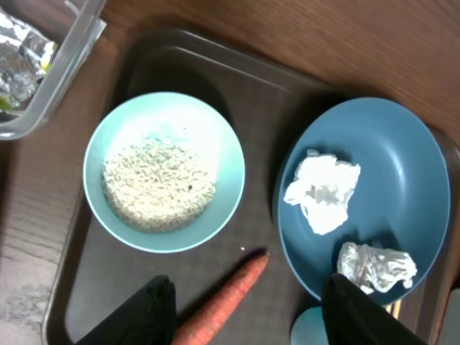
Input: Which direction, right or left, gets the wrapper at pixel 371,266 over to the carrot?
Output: left
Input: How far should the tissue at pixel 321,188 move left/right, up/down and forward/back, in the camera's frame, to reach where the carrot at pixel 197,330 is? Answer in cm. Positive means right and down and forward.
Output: (-11.2, 11.8, -3.6)
